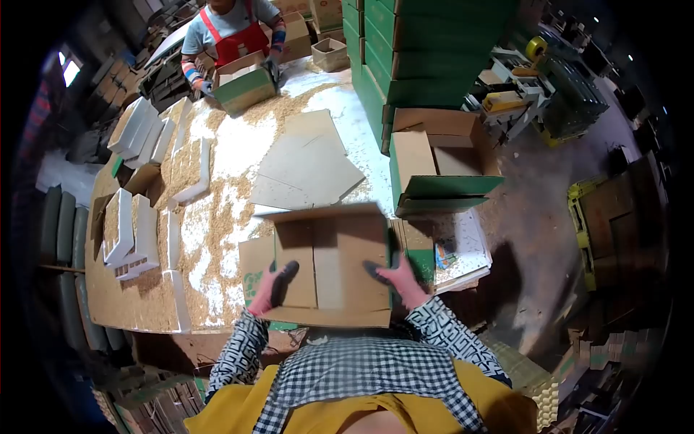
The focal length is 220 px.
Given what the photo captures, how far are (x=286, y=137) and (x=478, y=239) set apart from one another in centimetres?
78.1

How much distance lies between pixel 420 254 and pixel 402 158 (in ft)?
0.936

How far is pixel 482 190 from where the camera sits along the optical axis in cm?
47.8

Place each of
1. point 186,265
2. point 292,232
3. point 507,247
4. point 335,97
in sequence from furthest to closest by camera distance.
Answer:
point 507,247, point 335,97, point 186,265, point 292,232

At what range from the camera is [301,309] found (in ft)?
1.432

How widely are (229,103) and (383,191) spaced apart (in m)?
0.766

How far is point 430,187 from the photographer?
49.9cm

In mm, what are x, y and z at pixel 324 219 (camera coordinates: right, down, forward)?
(-50, -8, 449)

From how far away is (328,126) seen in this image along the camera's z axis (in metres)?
0.777

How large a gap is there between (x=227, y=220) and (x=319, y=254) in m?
0.472

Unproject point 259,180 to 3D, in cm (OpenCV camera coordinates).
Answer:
(-32.3, -15.4, 74.4)

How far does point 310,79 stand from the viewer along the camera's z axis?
85.3 cm

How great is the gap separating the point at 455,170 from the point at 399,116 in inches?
8.30

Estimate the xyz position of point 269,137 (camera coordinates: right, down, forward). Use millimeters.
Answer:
(-318, -341, 797)

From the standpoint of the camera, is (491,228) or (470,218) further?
(491,228)

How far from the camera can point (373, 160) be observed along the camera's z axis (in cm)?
74.6

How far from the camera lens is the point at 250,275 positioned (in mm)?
596

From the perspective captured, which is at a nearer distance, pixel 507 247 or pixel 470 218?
pixel 470 218

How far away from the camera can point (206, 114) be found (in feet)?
2.782

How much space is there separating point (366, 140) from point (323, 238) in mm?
477

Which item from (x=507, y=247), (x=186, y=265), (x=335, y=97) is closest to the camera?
(x=186, y=265)

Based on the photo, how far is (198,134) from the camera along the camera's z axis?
0.838 meters

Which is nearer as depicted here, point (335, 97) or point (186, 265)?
point (186, 265)
